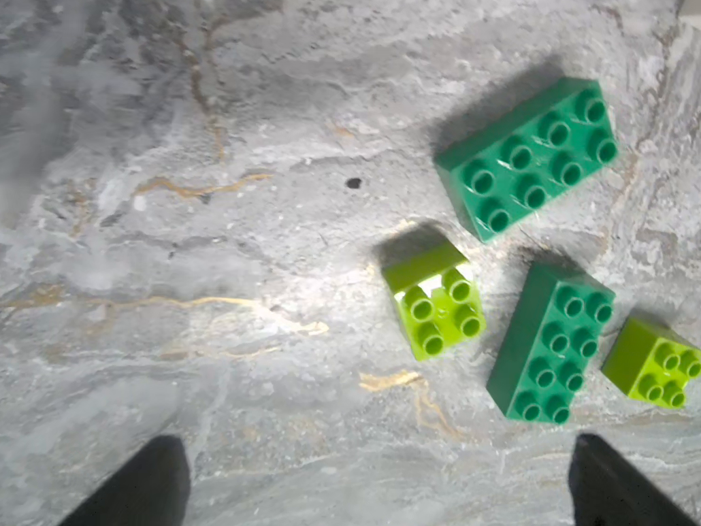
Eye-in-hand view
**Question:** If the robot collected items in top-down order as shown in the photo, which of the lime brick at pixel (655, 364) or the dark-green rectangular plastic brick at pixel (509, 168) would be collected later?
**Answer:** the lime brick

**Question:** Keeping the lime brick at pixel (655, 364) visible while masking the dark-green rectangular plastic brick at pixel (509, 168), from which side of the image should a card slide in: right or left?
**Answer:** left

